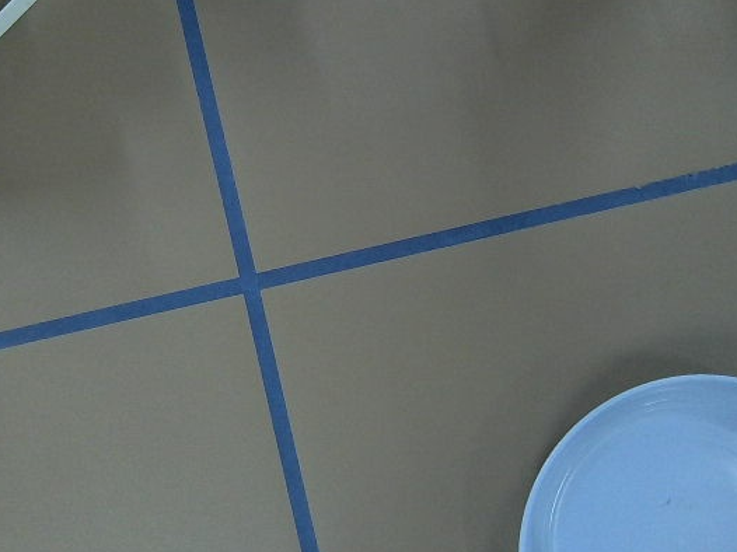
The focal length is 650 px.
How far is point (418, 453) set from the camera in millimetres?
376

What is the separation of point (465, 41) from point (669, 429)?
9.90 inches

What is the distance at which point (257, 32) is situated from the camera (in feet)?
1.249

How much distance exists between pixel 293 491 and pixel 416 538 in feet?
0.250

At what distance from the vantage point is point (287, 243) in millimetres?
378

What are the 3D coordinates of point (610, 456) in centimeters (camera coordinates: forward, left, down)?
(37.2, -13.8, 10.3)

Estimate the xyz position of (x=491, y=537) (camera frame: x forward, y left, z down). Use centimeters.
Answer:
(37.5, -7.1, 15.1)

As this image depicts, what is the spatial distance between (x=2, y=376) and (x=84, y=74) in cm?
18.3

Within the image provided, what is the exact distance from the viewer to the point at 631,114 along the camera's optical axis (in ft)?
1.239

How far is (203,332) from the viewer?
378 mm

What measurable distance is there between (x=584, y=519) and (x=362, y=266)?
193 millimetres

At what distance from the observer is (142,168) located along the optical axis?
0.380 meters

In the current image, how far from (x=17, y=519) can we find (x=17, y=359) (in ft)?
0.307

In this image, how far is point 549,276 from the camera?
1.236 ft

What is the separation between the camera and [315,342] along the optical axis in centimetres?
37.7

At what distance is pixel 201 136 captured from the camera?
38.0 cm

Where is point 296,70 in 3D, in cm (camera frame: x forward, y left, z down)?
(38.0, 4.2, -11.9)

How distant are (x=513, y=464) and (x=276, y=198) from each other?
0.676ft
